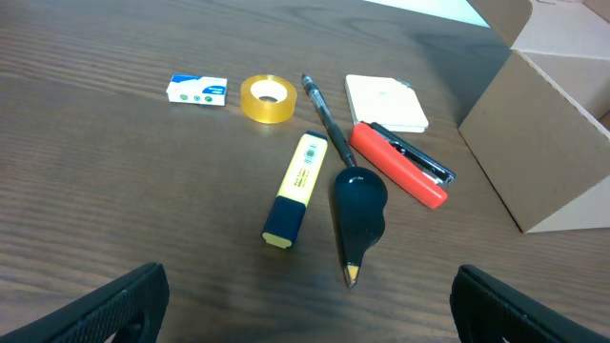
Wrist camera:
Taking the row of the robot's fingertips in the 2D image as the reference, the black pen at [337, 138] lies above it.
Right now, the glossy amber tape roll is 24.7 cm from the gripper tips.
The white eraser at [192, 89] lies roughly 25.2 cm from the fingertips.
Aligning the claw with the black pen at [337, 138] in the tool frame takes 2.9 cm to the right and 2.9 cm down.
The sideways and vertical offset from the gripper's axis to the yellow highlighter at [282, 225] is 1.7 cm to the left and 5.8 cm down.
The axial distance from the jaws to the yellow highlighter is 10.9 cm.
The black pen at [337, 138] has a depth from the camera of 29.5 cm.
